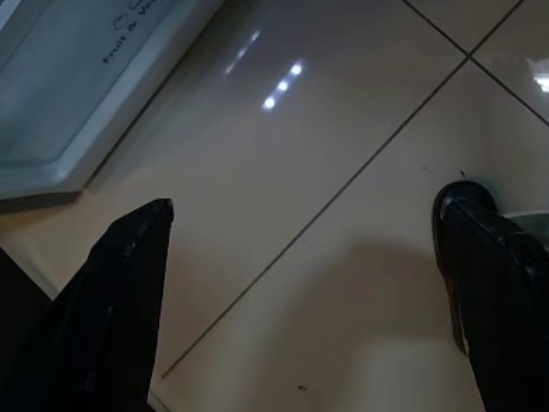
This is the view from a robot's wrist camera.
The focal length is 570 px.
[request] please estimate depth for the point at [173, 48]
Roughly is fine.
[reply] 0.58 meters
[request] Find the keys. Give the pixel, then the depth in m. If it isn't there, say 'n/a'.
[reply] n/a
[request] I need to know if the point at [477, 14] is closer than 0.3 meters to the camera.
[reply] No
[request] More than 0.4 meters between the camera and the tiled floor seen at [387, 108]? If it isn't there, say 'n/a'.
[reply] Yes
